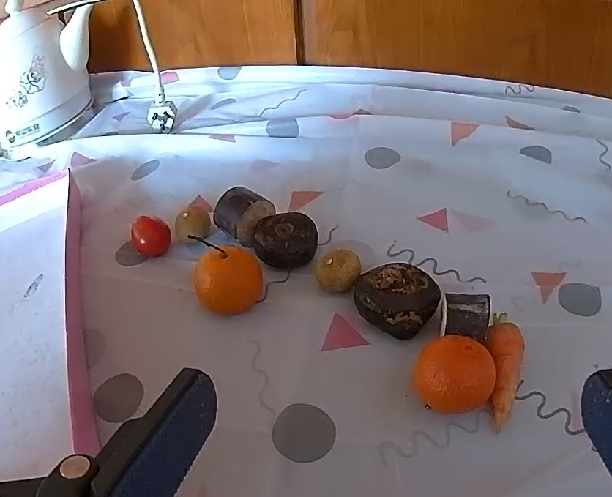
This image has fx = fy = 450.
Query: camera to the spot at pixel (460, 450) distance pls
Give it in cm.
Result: 18 centimeters.
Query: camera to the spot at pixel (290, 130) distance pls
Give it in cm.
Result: 39 centimeters.
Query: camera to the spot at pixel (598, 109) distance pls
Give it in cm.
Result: 40 centimeters.
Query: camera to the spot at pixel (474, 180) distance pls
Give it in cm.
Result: 34 centimeters.
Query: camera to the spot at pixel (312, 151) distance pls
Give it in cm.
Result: 39 centimeters.
